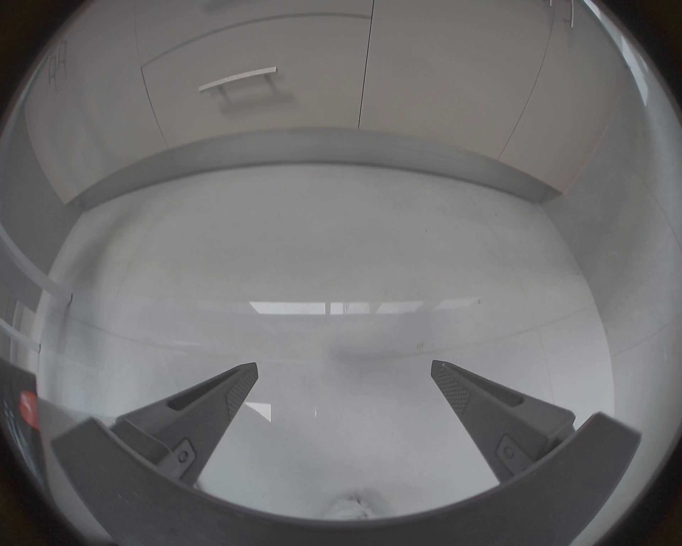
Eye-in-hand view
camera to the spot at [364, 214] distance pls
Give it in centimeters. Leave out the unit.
33.7

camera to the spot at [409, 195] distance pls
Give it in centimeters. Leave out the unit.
38.4

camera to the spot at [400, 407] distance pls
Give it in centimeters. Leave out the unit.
17.9

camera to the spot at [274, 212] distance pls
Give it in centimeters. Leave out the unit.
32.6

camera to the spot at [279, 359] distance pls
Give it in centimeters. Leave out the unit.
19.9

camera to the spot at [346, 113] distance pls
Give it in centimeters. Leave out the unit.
29.3

